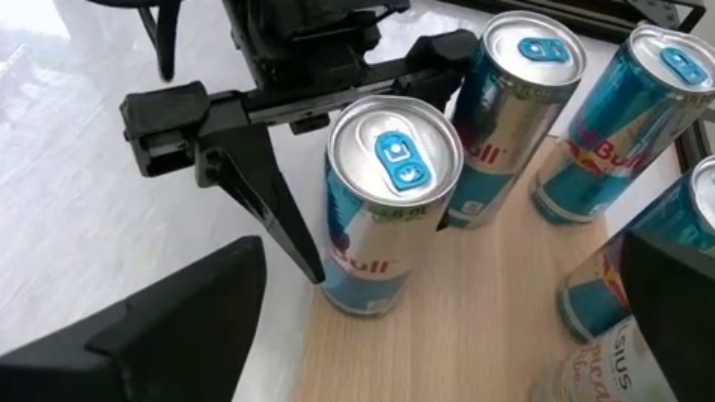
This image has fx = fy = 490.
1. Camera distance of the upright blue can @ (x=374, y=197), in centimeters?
About 18.9 cm
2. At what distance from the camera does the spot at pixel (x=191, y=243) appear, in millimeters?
About 356 mm
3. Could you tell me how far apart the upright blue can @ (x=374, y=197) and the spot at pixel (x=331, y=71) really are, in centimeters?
About 7.7 cm
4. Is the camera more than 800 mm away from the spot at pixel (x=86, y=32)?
No
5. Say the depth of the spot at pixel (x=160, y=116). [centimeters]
About 20.1 cm
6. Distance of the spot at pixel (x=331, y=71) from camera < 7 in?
No
